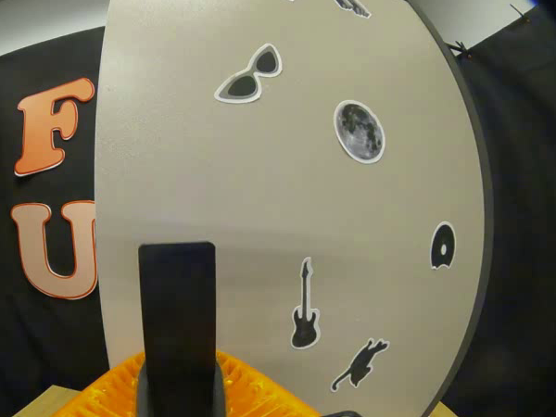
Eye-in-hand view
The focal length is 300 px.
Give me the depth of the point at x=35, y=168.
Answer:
About 63.4 cm.
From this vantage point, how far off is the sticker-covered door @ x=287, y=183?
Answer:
About 16.9 cm.
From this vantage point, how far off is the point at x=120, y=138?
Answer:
About 14.3 cm.
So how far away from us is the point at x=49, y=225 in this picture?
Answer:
About 63.8 cm.
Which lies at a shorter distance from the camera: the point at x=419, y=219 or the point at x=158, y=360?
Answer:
The point at x=158, y=360.
